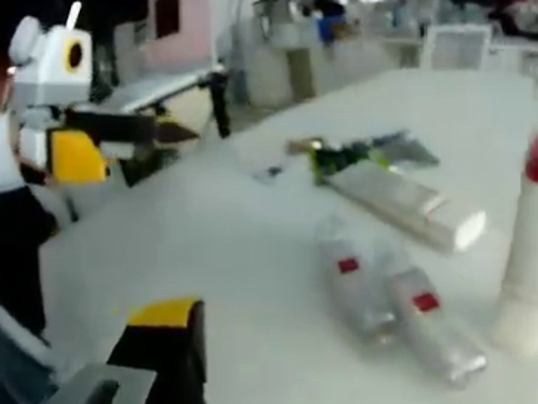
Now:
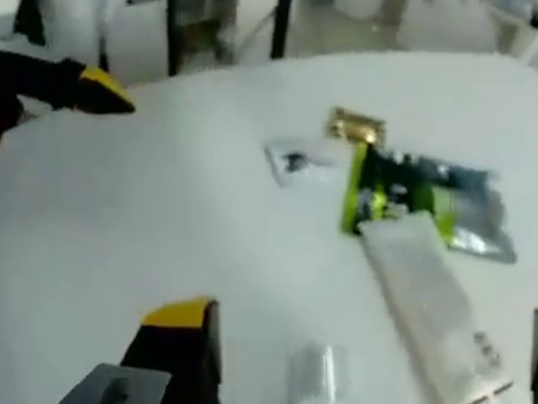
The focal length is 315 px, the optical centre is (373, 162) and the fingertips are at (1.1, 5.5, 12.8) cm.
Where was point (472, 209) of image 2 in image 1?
[397, 150]
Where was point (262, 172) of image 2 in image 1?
[253, 185]
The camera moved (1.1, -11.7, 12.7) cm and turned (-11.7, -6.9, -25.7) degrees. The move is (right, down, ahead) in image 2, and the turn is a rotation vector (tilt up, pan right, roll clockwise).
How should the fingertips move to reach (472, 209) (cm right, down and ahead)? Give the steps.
Match in image 1: (397, 150)
Lens distortion: small
With the camera's turn undone = (397, 150) rotated by (11.7, 6.9, 25.7) degrees = (453, 106)
Shift in y = 106 − 209 = -103 px
Pixels from centre = 106 − 162 = -56 px
Depth = (focal length × move down − pixels from centre × move ahead) / shift = (315 × (-11.7) − (-56) × 12.7) / (-103) = (-3685.5 − (-711.2)) / (-103) = -2974.3 / (-103) = 28.9 cm
Right of the camera ≈ 9.4 cm
Down from the camera ≈ 4.5 cm
Offset = (right, down, depth) − fingertips = (9.4, 4.5, 28.9) − (1.1, 5.5, 12.8) = (8.3, -1.0, 16.1) cm
Between the fingers? no
